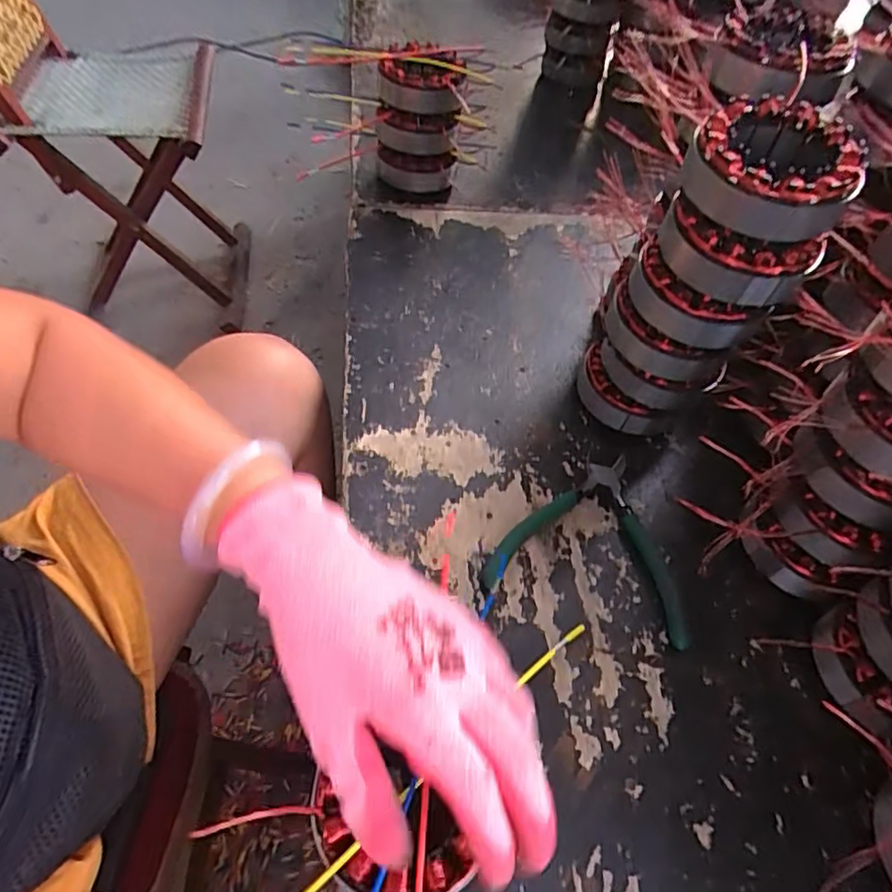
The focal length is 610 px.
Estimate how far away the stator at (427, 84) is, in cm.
62.3
